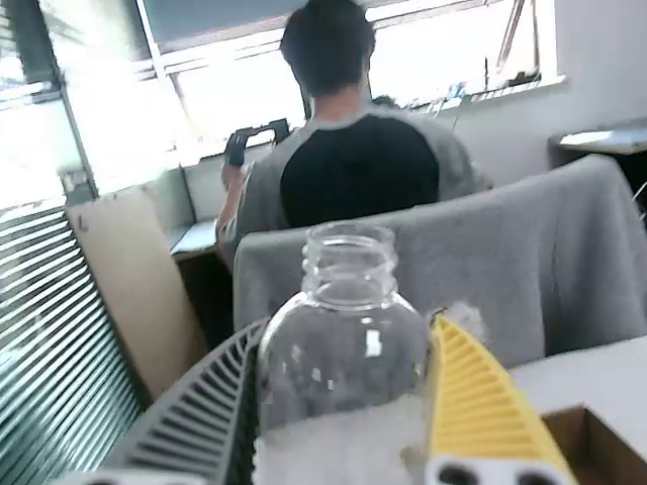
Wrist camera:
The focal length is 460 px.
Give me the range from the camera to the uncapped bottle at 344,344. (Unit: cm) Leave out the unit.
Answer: 9.5
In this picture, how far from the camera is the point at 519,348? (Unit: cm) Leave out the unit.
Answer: 53.1
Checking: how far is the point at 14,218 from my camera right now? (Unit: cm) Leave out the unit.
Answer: 98.1
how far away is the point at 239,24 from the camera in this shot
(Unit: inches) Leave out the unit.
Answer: 88.4
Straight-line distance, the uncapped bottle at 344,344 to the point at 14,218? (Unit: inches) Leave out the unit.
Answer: 43.8
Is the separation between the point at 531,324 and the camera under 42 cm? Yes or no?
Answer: no
